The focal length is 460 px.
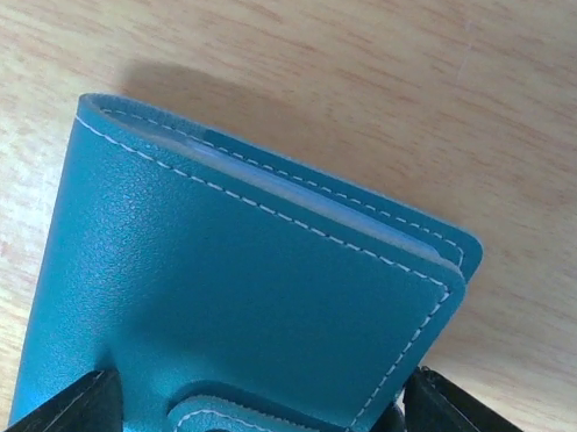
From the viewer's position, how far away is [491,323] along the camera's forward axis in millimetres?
99

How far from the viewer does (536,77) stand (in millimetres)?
83

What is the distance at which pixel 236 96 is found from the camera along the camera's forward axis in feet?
0.280

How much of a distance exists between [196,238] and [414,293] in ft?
0.121

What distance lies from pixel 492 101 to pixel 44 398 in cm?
10.3

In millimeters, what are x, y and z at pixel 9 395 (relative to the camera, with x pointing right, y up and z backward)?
(-73, -47, -112)

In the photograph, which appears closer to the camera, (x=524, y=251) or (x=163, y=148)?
(x=163, y=148)

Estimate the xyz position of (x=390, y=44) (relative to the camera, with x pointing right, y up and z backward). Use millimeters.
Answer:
(18, 30, -82)

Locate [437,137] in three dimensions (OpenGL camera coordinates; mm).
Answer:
(27, 14, -87)

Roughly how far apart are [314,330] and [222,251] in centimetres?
2.1

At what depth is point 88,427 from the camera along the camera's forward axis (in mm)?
75

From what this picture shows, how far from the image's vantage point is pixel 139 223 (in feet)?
0.239

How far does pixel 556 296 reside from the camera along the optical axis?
97 millimetres

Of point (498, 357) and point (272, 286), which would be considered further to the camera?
point (498, 357)

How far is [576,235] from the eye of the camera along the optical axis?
0.302 feet

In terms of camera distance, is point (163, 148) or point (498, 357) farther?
point (498, 357)

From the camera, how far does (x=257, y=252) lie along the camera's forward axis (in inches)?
2.92

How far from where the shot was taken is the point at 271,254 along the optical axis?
0.074 meters

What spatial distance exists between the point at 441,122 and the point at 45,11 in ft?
0.246

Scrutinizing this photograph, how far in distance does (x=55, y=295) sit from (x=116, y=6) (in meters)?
0.054

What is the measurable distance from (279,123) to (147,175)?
0.093 feet
